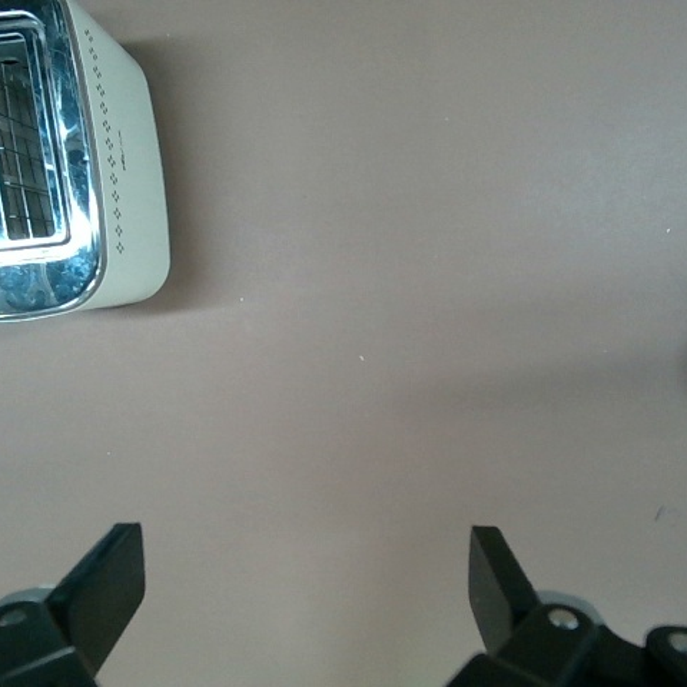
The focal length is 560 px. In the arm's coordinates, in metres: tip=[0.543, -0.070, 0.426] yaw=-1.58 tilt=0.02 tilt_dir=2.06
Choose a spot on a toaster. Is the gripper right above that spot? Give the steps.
Toaster: pixel (19, 139)
Where the gripper would land: (340, 368)
Gap right in the picture ≈ -0.241 m
Gap up in the picture ≈ 0.201 m
Picture right, in the arm's axes = (cos(yaw), sin(yaw)) = (cos(-1.58), sin(-1.58)) = (-0.009, -1.000)
Picture up, in the arm's axes = (-sin(yaw), cos(yaw)) = (1.000, -0.009)
Move = gap right × picture right + gap up × picture up = -0.241 × (-0.009, -1.000) + 0.201 × (1.000, -0.009) = (0.203, 0.239) m
New position = tip + move = (0.543, -0.070) + (0.203, 0.239) = (0.746, 0.169) m
Distance to move = √(0.203² + 0.239²) = 0.314 m
Lined up (within 0.02 m)? 0.314 ≥ 0.02, so no
